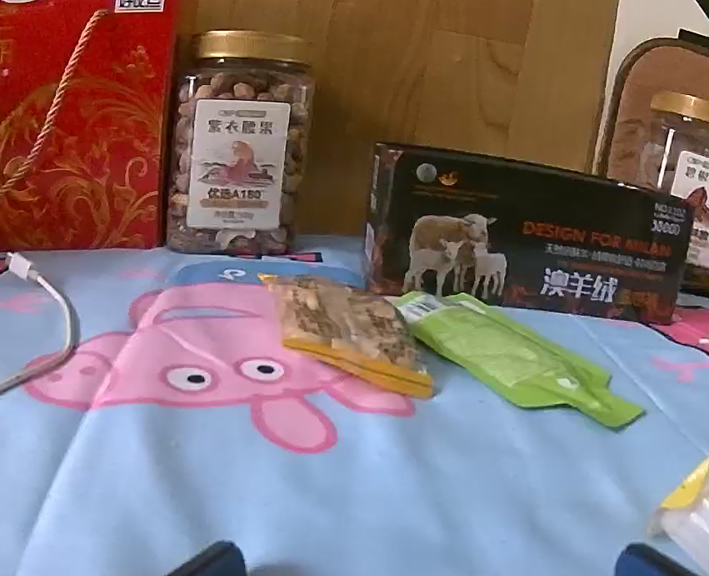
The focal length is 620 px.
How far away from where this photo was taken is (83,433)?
0.189 metres

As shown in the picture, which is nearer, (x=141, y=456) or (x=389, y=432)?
(x=141, y=456)

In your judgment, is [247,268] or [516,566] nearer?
[516,566]

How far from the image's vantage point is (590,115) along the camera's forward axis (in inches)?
21.80

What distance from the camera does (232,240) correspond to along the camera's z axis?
41.5 cm

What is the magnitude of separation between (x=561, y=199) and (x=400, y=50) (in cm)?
25.2

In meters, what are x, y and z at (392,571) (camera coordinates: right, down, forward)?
(0.009, 0.072, 0.147)

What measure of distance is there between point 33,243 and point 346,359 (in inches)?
11.52

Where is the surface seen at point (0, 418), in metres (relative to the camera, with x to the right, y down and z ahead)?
(-0.127, 0.039, 0.191)

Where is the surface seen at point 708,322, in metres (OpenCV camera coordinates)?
(0.246, 0.016, 0.385)

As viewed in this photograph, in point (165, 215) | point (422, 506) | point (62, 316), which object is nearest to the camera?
point (422, 506)

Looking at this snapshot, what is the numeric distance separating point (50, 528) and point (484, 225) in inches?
10.57

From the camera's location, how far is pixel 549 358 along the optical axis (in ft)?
0.882

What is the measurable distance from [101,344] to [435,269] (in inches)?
7.26

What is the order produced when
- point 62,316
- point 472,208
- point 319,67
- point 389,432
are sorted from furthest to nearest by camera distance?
point 319,67 > point 472,208 > point 62,316 > point 389,432

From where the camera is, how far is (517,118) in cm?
54.9

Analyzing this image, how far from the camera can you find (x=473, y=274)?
0.350m

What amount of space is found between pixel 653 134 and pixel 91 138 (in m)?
0.449

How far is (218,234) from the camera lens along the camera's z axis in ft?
1.348

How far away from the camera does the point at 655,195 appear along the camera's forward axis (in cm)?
33.9

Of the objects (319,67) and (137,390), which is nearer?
(137,390)

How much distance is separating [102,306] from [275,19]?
0.315m

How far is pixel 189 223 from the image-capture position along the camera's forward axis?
403mm
